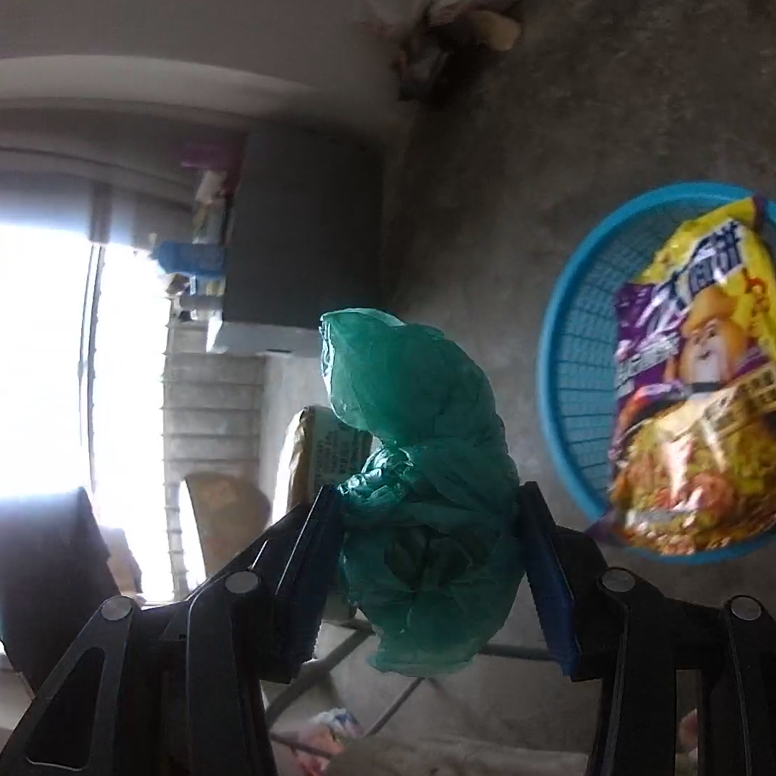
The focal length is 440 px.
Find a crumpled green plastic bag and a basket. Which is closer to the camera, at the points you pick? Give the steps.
Crumpled green plastic bag: pixel (428, 464), depth ~ 11.2 cm
Basket: pixel (574, 375), depth ~ 36.5 cm
Depths: 11.2 < 36.5
Answer: crumpled green plastic bag
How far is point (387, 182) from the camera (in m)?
1.120
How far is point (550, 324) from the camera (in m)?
0.356
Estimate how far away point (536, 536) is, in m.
0.098
